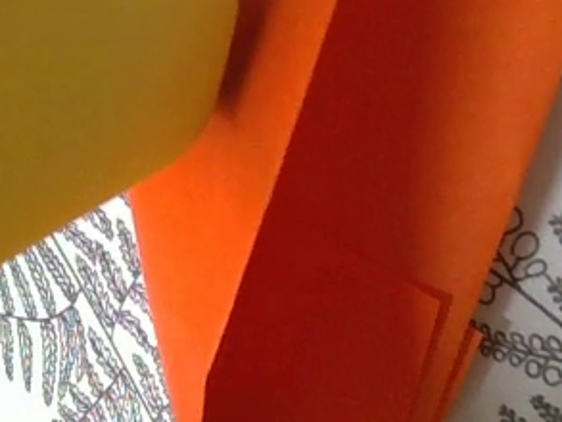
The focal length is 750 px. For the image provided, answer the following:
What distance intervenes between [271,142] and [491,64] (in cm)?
2.1

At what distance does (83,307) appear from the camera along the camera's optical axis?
107mm

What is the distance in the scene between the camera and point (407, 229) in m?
0.075

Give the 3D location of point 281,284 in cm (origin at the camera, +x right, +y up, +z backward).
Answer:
(0.0, -0.8, -8.2)

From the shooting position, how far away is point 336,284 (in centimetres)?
7.9

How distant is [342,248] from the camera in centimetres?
7.8

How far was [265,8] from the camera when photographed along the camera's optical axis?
0.243 feet

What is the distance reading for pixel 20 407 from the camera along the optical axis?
0.385 feet

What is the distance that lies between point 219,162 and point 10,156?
35 mm

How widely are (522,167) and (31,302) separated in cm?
7.7

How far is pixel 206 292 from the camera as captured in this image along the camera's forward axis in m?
0.083

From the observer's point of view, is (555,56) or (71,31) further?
(555,56)

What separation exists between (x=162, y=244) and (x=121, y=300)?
19 millimetres

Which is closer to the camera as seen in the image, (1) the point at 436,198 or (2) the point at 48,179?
(2) the point at 48,179

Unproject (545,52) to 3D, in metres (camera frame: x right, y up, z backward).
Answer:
(0.023, 0.014, -0.068)

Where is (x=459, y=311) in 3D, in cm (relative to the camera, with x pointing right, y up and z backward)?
(1.7, -1.0, -7.5)

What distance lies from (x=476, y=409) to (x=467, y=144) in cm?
2.6

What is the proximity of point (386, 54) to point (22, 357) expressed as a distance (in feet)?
0.254

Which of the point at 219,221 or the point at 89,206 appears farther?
the point at 219,221

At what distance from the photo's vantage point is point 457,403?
0.078m

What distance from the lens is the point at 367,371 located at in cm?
7.9
